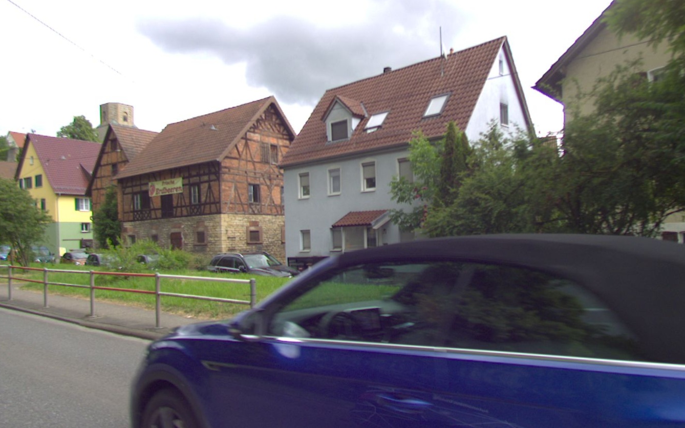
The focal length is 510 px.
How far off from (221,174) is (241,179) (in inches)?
63.7

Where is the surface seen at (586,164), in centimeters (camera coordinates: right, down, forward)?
(292, -57, 617)

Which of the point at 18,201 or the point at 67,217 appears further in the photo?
the point at 67,217

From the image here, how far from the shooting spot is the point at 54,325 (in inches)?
389

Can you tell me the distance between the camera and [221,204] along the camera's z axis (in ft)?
106

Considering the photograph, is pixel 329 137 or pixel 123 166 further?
pixel 123 166

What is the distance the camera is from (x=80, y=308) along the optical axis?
39.2 feet

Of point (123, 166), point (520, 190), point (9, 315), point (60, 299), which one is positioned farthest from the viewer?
point (123, 166)

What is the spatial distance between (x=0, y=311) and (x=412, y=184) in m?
14.0

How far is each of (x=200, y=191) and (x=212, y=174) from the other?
64.5 inches

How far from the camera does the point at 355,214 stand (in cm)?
2394

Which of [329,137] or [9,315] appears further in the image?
[329,137]

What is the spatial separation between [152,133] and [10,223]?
2609 centimetres

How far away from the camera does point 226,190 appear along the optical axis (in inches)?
1284

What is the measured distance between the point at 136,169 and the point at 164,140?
364 cm

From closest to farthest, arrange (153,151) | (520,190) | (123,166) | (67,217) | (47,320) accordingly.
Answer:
1. (520,190)
2. (47,320)
3. (153,151)
4. (123,166)
5. (67,217)

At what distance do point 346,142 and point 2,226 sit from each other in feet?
51.0

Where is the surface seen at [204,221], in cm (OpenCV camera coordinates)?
(-896, 50, 3310)

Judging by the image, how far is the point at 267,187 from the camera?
3558 cm

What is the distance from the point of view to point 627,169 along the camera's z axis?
262 inches

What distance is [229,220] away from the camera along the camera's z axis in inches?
1285

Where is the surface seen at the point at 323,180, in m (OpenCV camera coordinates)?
(-0.94, -1.62, 25.74)

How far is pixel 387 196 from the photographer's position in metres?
23.0
